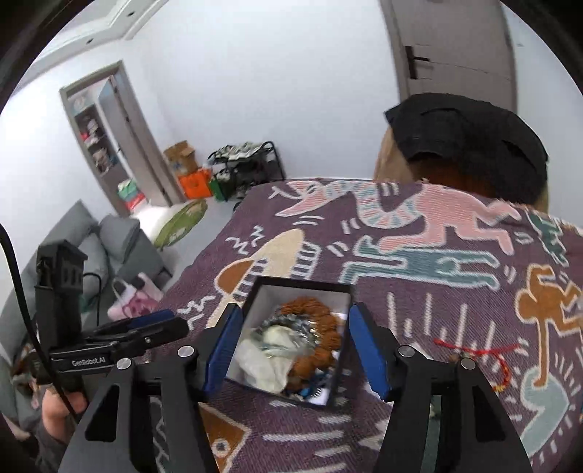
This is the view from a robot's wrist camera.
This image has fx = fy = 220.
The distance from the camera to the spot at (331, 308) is 8 inches.
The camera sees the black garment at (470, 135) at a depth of 14 inches.
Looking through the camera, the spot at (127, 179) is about 110 inches away.
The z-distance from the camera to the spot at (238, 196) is 79 inches.
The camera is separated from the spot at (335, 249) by 13 inches.
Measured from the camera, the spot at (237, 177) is 73 inches away.
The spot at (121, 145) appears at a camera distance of 79 inches.
